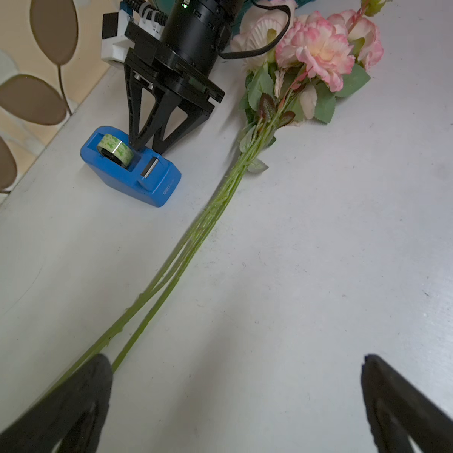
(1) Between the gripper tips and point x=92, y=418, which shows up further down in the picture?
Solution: point x=92, y=418
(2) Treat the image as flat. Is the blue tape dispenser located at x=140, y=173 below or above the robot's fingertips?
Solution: above
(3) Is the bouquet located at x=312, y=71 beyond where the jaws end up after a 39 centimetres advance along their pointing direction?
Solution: no
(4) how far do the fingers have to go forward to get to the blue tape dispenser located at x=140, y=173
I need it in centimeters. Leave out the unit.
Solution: 21
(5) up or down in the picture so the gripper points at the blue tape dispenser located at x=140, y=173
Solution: up
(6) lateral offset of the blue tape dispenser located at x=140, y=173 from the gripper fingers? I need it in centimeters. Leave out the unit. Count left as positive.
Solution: 11
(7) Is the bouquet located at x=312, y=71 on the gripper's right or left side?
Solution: right
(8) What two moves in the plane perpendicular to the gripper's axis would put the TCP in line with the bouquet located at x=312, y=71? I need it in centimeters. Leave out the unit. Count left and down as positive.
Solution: -7, -10
